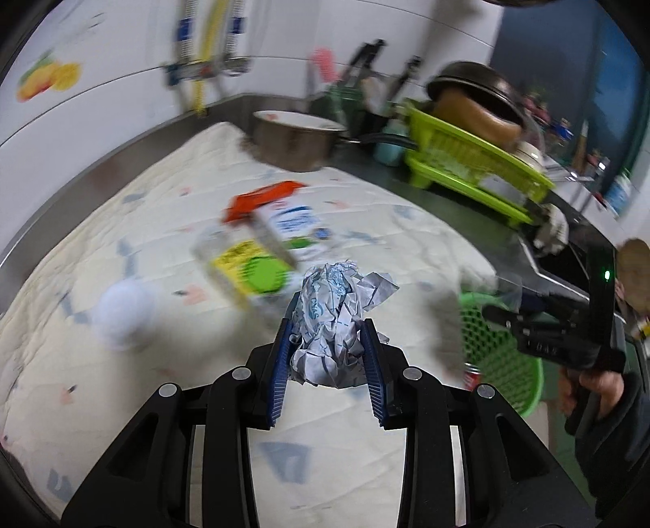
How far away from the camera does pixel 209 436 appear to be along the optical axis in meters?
0.05

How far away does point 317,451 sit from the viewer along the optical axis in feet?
0.55

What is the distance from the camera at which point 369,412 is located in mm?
198

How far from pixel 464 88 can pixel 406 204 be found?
30.1 centimetres

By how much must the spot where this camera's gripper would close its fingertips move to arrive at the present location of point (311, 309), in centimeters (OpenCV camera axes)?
(-0.7, -1.3, -1.2)

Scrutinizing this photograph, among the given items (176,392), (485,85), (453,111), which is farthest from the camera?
(453,111)

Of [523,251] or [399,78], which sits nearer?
[523,251]

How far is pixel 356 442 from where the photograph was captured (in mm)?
177

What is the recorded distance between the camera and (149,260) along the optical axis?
0.26m

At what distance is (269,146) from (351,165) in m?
0.20

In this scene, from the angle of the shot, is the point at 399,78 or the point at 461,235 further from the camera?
the point at 399,78

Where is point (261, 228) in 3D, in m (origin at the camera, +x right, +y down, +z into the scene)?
(-0.082, -0.042, 0.302)

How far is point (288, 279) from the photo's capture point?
0.23 metres

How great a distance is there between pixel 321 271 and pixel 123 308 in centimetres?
24.2

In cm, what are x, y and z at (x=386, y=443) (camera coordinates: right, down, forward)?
(5.3, 16.3, 17.9)

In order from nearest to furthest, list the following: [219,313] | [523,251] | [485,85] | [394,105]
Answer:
[219,313] < [485,85] < [523,251] < [394,105]

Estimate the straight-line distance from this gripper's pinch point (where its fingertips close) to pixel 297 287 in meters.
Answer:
0.10

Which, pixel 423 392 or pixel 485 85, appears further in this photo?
pixel 485 85

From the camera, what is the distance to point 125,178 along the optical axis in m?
0.26

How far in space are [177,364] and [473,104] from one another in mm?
637

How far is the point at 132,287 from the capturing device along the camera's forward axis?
0.23 meters

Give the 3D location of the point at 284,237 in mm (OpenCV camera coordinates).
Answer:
(-47, -28, 271)

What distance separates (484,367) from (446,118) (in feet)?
1.92

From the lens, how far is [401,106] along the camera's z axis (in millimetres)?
507

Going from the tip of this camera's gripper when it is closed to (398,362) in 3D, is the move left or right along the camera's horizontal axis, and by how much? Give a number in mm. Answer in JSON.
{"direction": "right", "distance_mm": 27}

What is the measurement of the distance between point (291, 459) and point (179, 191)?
414 millimetres

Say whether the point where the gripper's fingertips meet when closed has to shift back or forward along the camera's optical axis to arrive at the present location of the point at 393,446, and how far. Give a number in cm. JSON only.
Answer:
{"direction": "forward", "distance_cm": 4.6}
